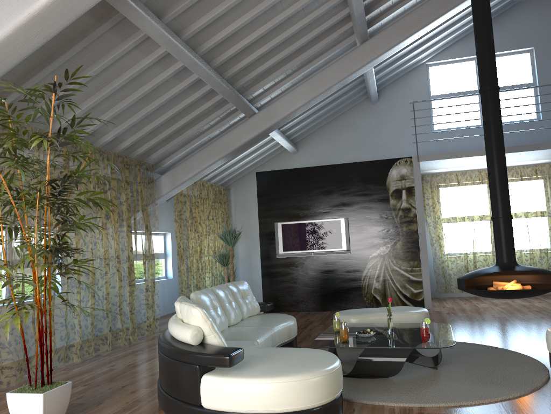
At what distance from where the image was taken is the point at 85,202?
11.0ft

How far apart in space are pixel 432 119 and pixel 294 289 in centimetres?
462

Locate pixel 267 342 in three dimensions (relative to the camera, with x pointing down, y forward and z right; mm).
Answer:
(1254, 4423, -72)

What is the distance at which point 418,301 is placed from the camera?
8064mm

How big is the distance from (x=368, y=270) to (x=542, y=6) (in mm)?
6359

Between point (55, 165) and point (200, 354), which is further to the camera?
point (55, 165)

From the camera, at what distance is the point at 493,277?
20.7 ft

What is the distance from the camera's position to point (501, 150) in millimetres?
5907

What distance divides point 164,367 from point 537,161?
27.0 feet

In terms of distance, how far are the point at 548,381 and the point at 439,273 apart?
421 inches

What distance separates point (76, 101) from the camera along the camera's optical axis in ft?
17.2

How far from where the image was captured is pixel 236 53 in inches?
233

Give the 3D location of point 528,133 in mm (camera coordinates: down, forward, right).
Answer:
(-1430, 9357, 4964)

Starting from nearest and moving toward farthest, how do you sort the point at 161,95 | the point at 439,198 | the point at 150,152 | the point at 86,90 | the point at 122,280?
the point at 86,90
the point at 161,95
the point at 150,152
the point at 122,280
the point at 439,198

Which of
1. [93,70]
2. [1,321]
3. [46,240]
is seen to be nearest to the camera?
[1,321]

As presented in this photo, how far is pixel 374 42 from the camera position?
6954mm

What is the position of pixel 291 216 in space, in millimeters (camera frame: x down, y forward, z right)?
(182, 8720, 290)

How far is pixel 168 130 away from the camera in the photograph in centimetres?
695

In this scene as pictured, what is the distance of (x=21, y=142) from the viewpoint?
328cm

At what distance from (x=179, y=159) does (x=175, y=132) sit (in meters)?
1.10

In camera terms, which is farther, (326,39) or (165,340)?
(326,39)

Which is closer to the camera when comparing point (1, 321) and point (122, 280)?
point (1, 321)

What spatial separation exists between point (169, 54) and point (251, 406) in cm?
395
